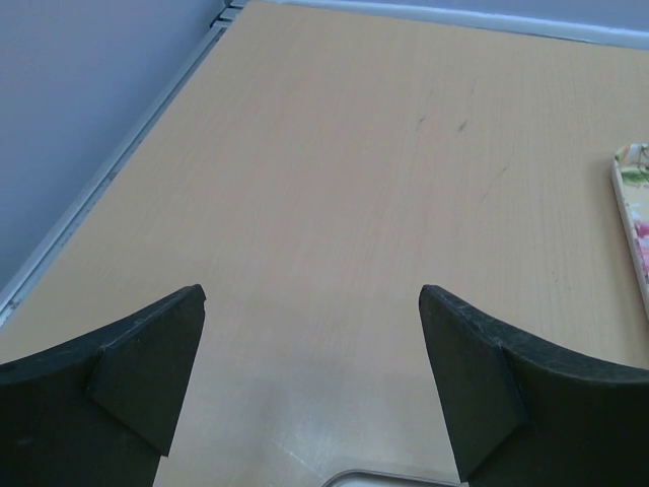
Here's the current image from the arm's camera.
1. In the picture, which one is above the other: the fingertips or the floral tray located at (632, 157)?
the floral tray located at (632, 157)
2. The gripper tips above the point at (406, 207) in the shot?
no
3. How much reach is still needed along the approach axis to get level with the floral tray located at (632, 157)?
0.154m
